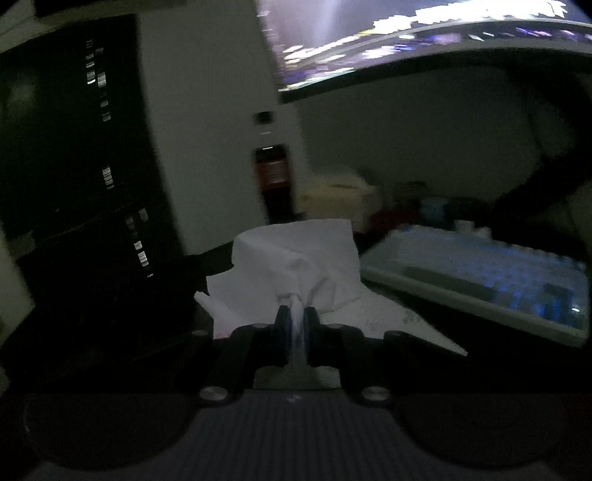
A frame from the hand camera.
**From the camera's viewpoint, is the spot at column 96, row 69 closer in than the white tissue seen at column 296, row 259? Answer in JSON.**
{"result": false}

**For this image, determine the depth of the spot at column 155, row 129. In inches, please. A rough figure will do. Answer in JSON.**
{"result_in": 42}

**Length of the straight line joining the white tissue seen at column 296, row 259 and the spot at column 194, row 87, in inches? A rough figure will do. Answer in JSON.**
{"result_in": 46}

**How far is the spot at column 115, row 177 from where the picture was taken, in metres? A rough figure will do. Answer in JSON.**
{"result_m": 1.04}

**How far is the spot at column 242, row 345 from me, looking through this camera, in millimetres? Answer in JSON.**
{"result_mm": 83}

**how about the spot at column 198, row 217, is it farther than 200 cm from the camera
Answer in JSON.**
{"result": false}

